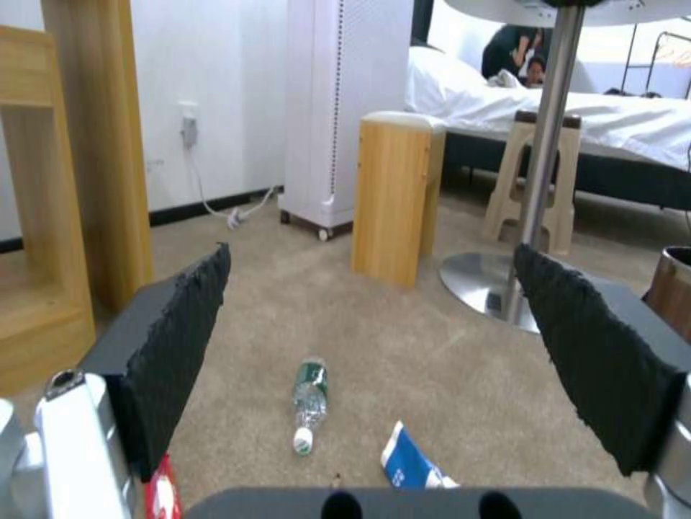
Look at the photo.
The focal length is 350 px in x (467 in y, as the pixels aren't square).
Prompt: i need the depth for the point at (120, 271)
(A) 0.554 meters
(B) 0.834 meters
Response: (B)

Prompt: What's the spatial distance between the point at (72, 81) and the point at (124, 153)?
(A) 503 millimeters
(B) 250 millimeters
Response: (B)

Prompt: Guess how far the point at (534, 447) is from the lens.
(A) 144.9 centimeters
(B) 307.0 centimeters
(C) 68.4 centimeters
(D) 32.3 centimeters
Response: (C)

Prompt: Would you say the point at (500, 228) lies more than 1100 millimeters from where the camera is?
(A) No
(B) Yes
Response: (B)

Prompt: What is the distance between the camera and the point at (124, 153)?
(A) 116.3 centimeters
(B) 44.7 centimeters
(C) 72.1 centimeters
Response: (C)

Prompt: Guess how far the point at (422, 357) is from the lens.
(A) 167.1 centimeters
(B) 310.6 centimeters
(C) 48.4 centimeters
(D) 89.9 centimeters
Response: (D)

